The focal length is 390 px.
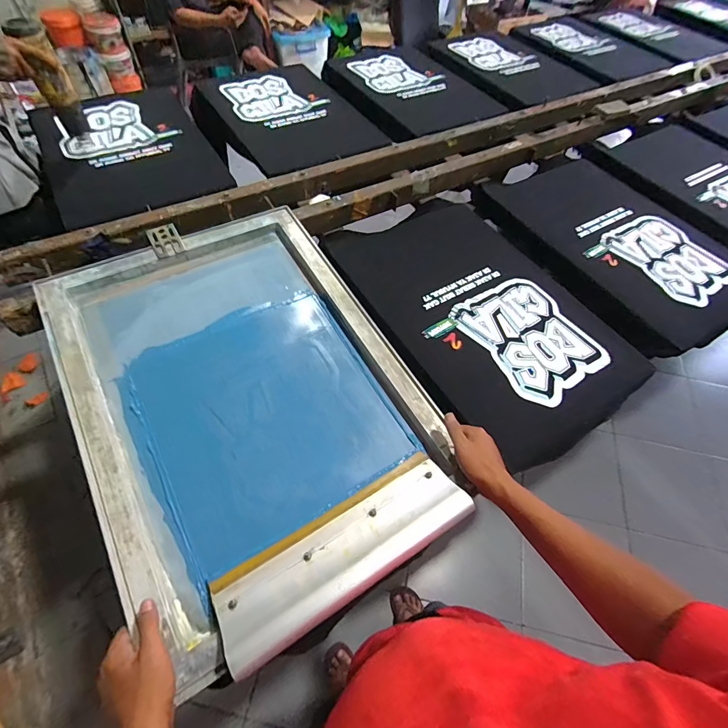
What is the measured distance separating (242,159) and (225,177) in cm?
28.7

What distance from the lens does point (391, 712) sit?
0.325m

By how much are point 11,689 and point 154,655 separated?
1194 millimetres

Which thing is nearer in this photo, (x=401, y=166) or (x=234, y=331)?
(x=234, y=331)

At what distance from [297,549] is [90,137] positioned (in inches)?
48.42

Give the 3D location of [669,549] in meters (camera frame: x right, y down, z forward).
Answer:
(1.117, 0.678, 1.401)

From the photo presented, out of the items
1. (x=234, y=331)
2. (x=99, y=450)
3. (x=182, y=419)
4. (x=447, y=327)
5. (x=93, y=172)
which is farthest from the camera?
(x=93, y=172)

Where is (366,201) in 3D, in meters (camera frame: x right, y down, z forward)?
(0.008, -0.398, 0.941)

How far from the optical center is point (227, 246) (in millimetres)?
785

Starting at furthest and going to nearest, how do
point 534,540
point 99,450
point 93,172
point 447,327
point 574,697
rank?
point 93,172, point 447,327, point 99,450, point 534,540, point 574,697

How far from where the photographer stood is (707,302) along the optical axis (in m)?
0.851

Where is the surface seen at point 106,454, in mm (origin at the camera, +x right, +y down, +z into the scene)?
(-356, 125, 542)

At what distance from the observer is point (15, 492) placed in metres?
1.462

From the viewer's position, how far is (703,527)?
4.769 ft

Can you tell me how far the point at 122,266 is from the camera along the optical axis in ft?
2.349

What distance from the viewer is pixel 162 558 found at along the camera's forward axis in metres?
0.504

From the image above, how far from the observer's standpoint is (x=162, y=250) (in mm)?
742

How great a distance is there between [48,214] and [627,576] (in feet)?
4.804

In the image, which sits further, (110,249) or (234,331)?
(110,249)

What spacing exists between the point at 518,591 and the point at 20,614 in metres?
1.572

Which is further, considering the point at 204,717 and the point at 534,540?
the point at 204,717

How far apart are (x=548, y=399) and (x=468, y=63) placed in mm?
1559

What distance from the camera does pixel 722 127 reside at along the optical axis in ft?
5.273
